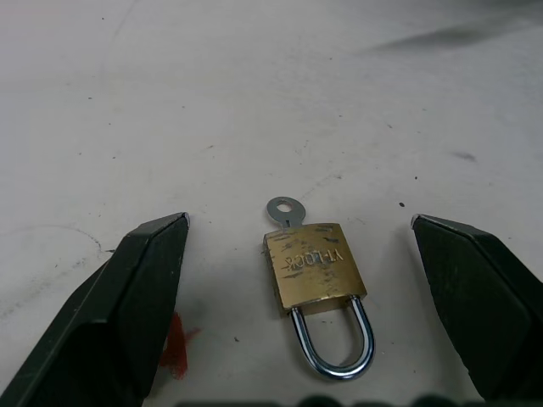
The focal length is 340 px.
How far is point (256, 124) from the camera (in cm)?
13.3
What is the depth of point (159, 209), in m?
0.106
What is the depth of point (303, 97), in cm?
14.6
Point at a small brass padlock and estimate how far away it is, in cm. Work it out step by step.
Location: (310, 258)
Opposite edges: (289, 197), (349, 378)
Size in pixels = sqrt((349 - 289)**2 + (378 - 197)**2) = 191 px
Physical size ~ 5.6 cm
Depth = focal length * physical size / size in pixels = 340 * 5.6 / 191 = 10.0 cm
